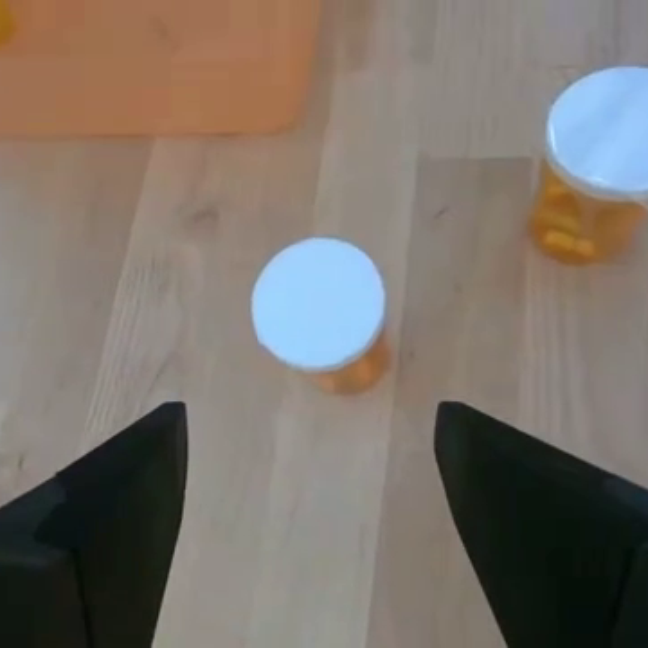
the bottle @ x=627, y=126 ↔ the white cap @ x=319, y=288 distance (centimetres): 11
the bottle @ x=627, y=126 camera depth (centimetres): 18
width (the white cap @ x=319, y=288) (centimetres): 4
